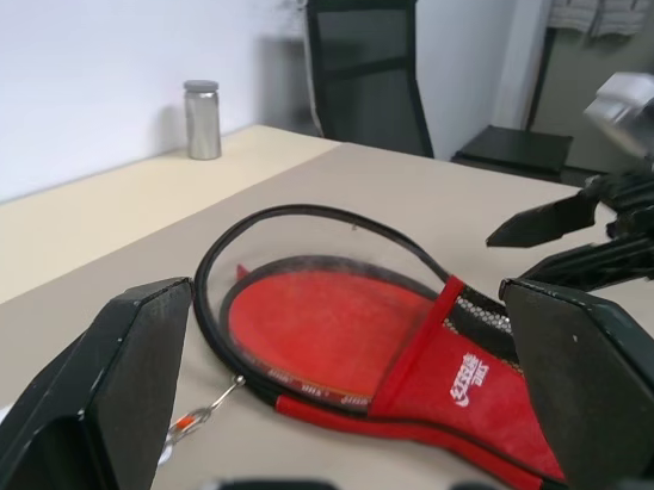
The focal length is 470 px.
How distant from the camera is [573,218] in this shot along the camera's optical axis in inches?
12.71

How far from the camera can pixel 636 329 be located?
7.3 cm

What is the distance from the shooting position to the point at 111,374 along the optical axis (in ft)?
0.205

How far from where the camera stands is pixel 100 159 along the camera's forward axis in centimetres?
60.7

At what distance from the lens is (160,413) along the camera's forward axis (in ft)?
0.260

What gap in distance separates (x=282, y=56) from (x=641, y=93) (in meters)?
0.738

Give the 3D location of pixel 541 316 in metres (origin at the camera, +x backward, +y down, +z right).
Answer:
(-0.090, 0.014, 0.041)

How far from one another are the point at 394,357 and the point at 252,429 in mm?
98

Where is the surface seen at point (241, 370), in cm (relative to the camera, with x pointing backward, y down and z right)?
(-28.2, 7.6, -5.2)

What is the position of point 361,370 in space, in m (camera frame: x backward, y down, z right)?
(-0.285, 0.076, 0.021)

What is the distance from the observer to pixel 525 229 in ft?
1.138

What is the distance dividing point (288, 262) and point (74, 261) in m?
0.199

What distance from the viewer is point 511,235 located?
0.356m

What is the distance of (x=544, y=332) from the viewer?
0.088m

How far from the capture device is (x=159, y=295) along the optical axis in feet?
0.276

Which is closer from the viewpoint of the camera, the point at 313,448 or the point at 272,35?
the point at 313,448

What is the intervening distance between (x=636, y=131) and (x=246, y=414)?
0.279m

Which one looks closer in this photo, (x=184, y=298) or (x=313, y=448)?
(x=184, y=298)

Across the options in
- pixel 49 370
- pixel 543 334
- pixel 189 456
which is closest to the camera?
pixel 49 370

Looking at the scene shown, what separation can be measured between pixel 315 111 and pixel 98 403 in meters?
0.849

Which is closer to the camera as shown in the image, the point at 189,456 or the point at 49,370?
the point at 49,370

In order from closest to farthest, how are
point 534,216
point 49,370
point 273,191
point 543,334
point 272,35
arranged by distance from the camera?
point 49,370, point 543,334, point 534,216, point 273,191, point 272,35

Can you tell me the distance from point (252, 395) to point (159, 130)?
523mm
